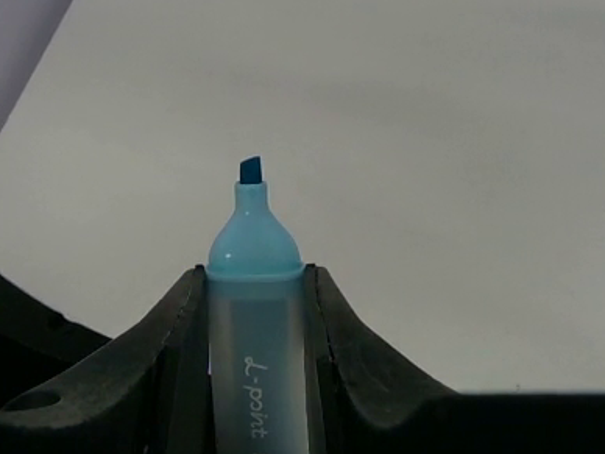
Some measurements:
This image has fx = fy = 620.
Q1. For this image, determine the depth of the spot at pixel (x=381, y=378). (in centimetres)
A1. 8.3 cm.

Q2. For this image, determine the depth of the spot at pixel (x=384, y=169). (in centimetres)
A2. 38.9 cm.

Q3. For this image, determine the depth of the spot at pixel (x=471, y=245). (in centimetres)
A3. 34.8 cm.

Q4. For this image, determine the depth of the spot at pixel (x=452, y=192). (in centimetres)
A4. 36.3 cm.

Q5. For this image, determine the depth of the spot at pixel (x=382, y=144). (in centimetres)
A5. 39.5 cm.

